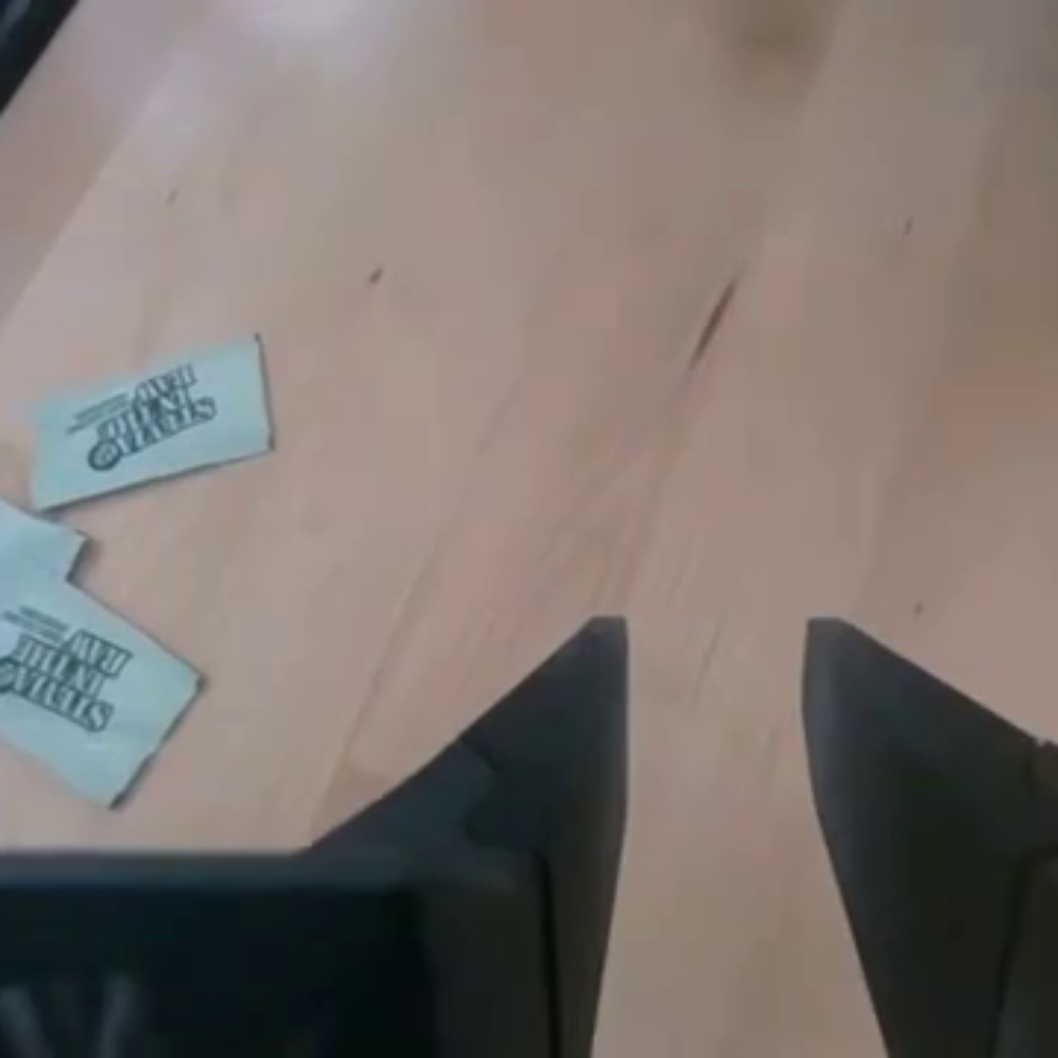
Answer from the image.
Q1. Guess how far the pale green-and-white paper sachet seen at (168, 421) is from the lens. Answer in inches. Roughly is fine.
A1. 9

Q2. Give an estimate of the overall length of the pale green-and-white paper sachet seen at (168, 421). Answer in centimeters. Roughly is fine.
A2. 6

